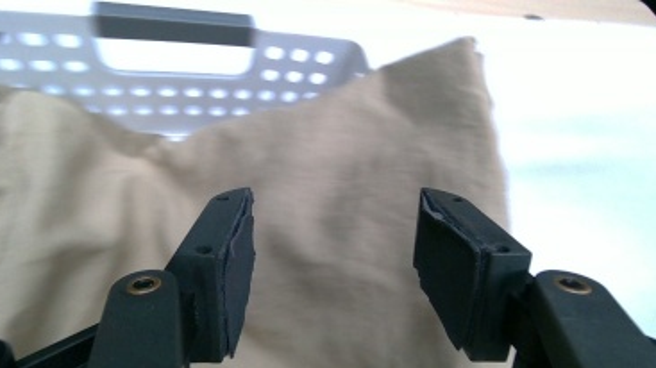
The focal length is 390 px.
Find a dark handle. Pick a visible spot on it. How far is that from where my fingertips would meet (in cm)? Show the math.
Where the fingertips would meet: pixel (342, 240), depth ~ 11.4 cm
Dark handle: pixel (124, 22), depth ~ 19.1 cm
Ahead = object depth - fingertip depth = 19.1 - 11.4 = 7.7 cm
Right of the fingertips ~ -10.1 cm
Down from the fingertips ~ -10.3 cm
Distance = sqrt(ahead**2 + right**2 + down**2) = sqrt(7.7**2 + (-10.1)**2 + (-10.3)**2) = 16.4 cm
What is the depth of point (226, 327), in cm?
8.2
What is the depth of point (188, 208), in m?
0.220
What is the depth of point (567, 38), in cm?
44.7
